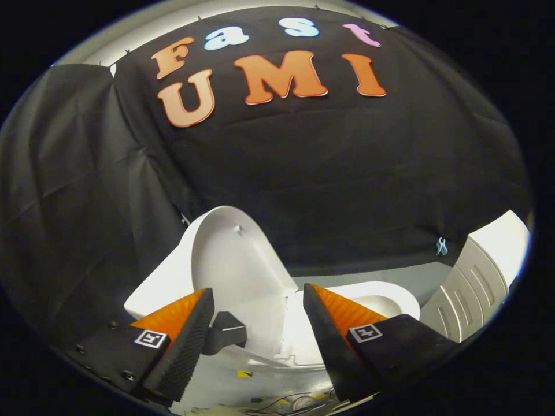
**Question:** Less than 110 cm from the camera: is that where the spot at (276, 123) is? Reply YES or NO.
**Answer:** YES

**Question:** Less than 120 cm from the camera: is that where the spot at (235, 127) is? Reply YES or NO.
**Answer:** YES

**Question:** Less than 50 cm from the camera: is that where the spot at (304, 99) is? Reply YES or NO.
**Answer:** NO

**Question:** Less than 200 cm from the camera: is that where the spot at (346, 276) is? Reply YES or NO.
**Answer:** YES

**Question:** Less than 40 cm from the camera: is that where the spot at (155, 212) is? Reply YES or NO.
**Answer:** NO

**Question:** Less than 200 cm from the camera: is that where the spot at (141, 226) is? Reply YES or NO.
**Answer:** YES

